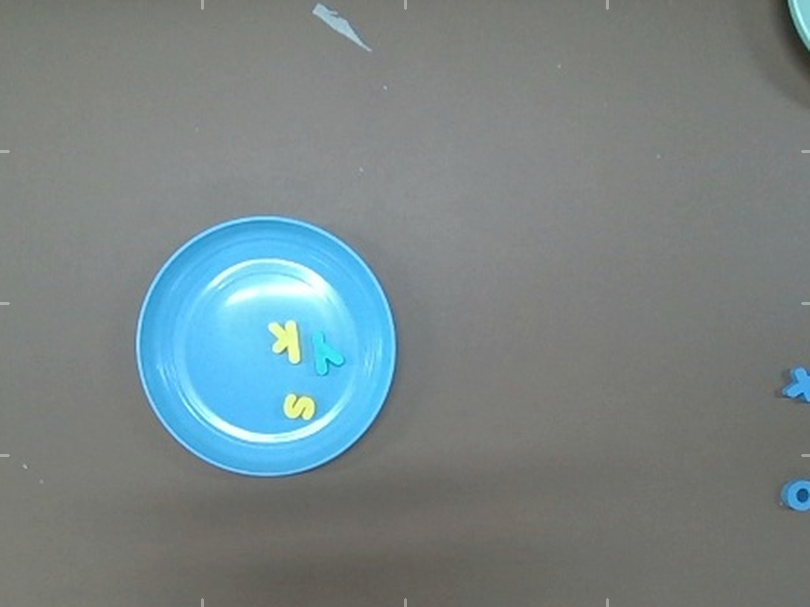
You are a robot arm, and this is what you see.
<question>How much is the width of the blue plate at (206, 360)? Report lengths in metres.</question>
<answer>0.199 metres</answer>
